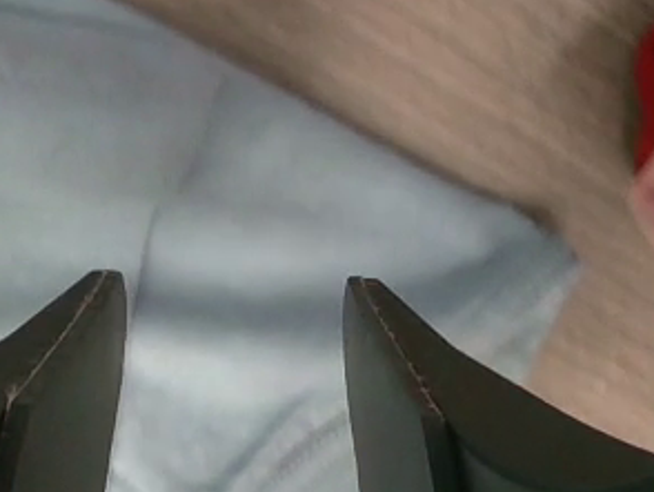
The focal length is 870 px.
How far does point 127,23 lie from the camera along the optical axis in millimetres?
181

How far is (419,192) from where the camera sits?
0.681 feet

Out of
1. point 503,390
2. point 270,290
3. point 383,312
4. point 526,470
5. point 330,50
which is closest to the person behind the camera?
point 526,470

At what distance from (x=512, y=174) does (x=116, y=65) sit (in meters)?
0.096

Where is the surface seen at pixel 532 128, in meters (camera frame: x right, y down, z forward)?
(0.047, -0.028, 0.206)

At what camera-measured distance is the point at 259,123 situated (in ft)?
0.639

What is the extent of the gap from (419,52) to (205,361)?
0.299 feet

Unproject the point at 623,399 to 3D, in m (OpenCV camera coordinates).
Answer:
(0.079, 0.040, 0.243)

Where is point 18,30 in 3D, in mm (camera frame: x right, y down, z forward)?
(-65, -46, 177)

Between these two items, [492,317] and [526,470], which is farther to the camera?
[492,317]

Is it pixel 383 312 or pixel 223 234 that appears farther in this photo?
pixel 223 234

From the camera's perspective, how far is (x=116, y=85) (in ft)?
0.610

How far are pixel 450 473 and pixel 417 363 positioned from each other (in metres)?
0.027

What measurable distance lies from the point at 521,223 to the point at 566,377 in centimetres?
4.8

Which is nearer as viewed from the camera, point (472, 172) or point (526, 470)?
point (526, 470)

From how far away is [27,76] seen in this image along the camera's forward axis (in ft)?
0.596

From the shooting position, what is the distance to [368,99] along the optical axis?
0.646 feet

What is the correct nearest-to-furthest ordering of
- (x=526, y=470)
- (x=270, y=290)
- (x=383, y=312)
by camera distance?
(x=526, y=470) → (x=383, y=312) → (x=270, y=290)

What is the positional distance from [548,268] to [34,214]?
0.409ft

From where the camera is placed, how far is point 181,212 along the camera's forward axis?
20.0cm

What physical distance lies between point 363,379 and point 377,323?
1.2cm

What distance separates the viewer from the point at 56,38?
180 millimetres

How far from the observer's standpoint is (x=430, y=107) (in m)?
0.200
